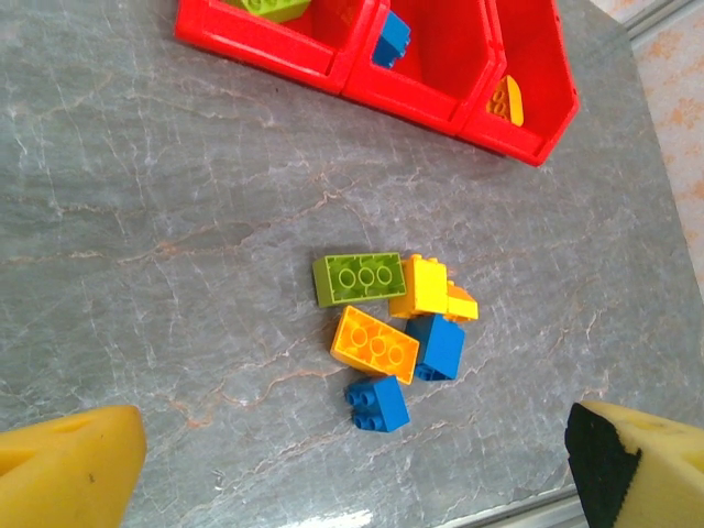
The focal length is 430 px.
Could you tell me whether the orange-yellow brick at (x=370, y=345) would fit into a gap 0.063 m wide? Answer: Yes
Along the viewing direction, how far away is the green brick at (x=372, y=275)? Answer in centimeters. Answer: Roughly 30.5 cm
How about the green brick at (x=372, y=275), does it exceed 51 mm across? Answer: No
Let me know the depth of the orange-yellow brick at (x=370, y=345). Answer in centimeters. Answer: Roughly 28.9 cm
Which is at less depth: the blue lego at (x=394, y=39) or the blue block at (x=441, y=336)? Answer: The blue block
